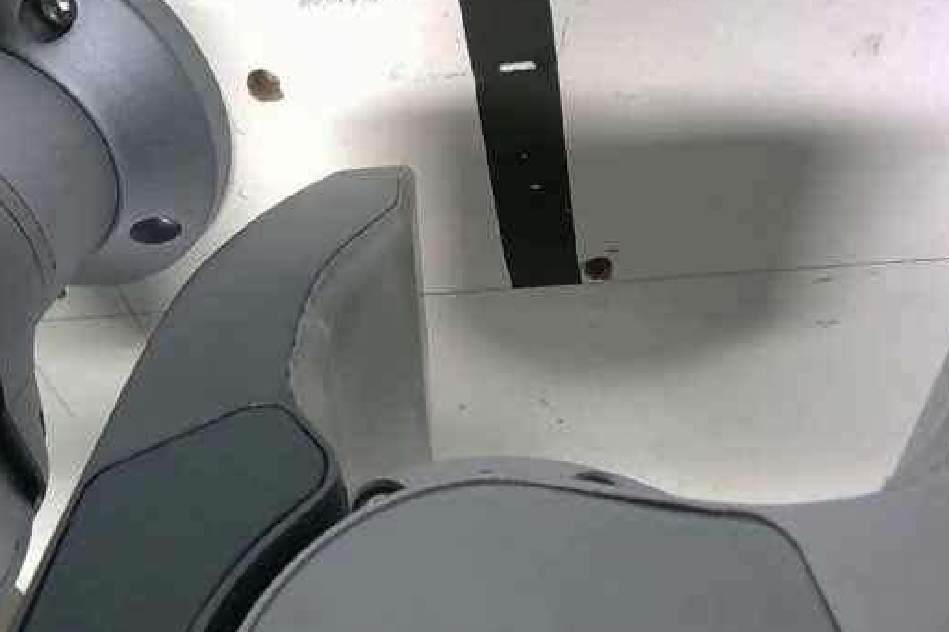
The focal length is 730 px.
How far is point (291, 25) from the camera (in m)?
0.171
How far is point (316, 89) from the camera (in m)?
0.181
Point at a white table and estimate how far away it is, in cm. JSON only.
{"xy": [783, 17], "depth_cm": 15.6}
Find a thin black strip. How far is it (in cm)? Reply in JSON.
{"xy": [505, 36], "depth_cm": 16.7}
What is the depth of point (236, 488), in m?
0.067
